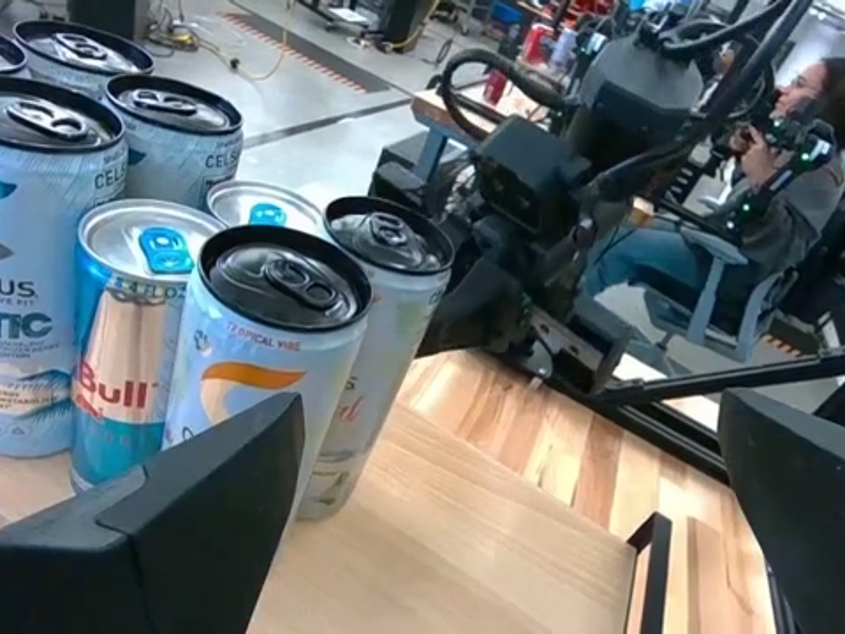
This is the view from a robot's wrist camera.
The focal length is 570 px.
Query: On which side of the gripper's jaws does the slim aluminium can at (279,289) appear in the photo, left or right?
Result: left
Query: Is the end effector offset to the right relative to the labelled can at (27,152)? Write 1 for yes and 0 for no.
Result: 1
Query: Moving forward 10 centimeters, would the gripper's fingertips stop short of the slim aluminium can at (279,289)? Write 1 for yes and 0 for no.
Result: 0
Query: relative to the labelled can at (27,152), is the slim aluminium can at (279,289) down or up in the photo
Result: down
